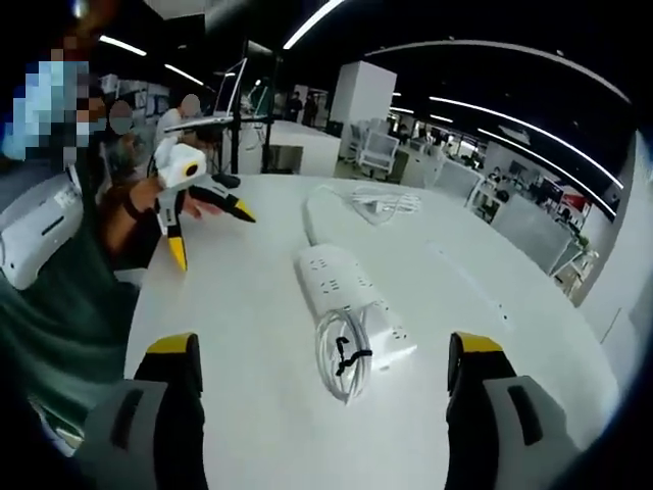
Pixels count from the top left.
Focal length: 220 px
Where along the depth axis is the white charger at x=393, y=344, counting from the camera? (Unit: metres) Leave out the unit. 0.211
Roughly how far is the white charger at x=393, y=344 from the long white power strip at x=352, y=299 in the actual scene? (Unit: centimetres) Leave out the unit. 7.7
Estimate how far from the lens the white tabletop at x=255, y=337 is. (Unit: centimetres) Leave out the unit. 22.5
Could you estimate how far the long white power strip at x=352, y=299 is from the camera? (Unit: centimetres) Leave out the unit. 26.1
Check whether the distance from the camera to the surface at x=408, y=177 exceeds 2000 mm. Yes
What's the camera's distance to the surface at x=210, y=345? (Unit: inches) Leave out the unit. 7.8
